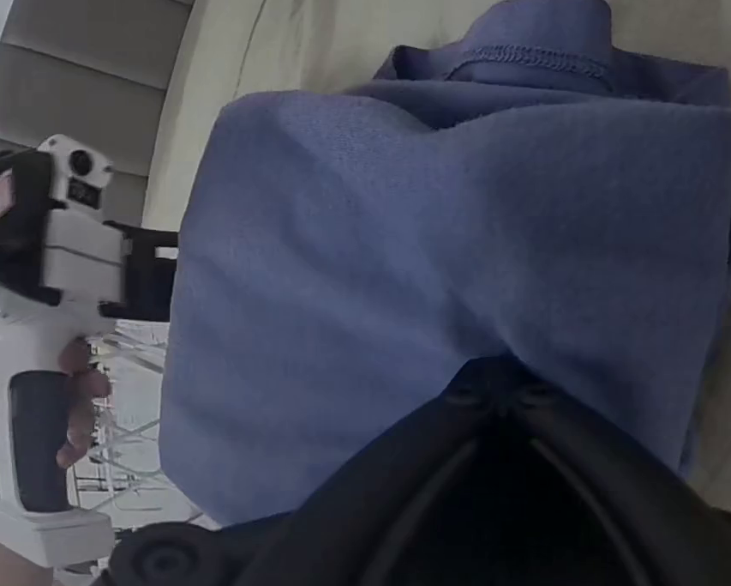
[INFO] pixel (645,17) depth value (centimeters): 9.2
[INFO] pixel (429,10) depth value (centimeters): 16.4
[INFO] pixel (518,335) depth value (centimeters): 9.2
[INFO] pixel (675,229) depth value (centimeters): 7.7
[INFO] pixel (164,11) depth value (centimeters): 77.4
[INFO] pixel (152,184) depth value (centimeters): 78.8
